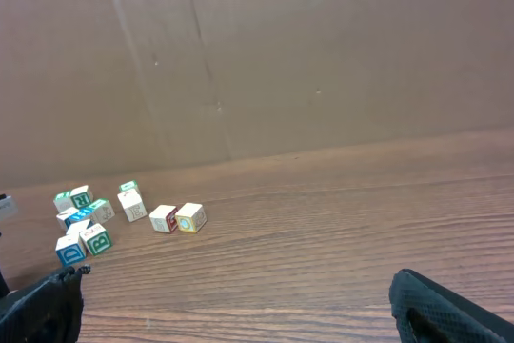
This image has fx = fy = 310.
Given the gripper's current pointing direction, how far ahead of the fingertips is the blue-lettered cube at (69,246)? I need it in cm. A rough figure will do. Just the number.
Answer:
27
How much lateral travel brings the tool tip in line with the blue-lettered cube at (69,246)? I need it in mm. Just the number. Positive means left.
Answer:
245
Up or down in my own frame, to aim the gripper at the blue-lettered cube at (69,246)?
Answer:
down
